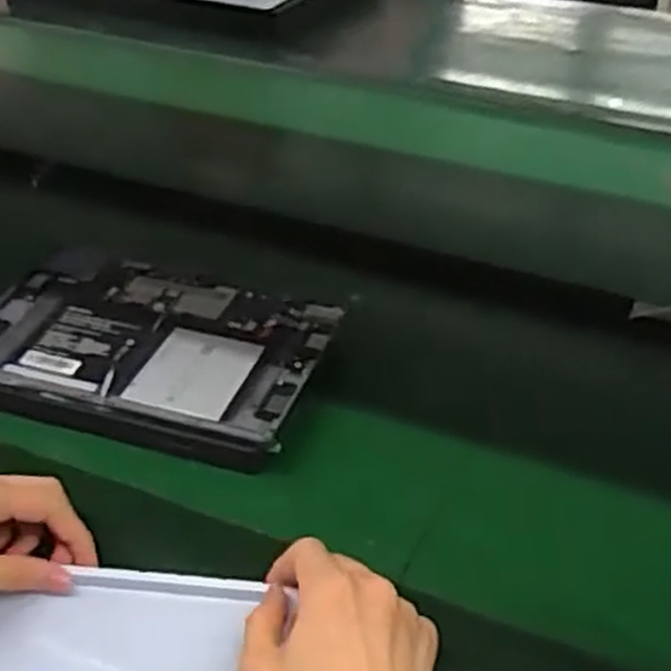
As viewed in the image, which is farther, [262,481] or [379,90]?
[379,90]

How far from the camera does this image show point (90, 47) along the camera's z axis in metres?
1.260

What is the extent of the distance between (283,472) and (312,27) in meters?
0.852

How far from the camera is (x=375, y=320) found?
721mm

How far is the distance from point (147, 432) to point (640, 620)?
34.2 centimetres

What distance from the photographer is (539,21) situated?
1.296 m

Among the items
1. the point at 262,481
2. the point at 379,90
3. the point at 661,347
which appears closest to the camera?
the point at 262,481

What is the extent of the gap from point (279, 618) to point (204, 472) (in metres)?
0.160

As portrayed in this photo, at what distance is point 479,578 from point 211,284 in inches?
12.89

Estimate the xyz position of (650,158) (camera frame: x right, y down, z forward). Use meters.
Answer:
(0.328, -0.178, 0.969)

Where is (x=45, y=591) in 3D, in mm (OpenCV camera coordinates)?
(-164, 146, 496)

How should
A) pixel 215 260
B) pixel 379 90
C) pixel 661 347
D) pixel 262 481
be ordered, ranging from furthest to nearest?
1. pixel 379 90
2. pixel 215 260
3. pixel 661 347
4. pixel 262 481

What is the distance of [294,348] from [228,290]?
0.088 meters

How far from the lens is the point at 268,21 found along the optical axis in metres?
1.228

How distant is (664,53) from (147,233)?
71.0 centimetres

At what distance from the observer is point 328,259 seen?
81.5 cm

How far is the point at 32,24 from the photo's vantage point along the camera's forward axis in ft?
4.229

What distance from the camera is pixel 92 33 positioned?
1.258m

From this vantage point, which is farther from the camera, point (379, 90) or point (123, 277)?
point (379, 90)

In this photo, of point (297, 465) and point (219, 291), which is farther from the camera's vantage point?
point (219, 291)

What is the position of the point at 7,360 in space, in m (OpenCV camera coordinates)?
(-0.232, 0.021, 0.647)

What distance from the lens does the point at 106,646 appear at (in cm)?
49.1

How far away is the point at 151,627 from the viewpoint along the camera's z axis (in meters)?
0.499
